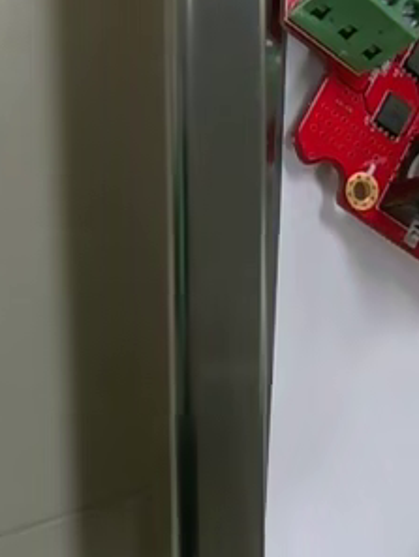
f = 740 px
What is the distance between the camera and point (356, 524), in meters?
0.145 meters or so.
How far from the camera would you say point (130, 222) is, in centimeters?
About 11.1 centimeters.
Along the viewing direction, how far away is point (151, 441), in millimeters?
Approximately 117 millimeters.
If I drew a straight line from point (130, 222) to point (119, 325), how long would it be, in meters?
approx 0.016 meters
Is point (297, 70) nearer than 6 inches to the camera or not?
Yes.
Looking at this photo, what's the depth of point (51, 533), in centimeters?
About 10.9 centimeters.
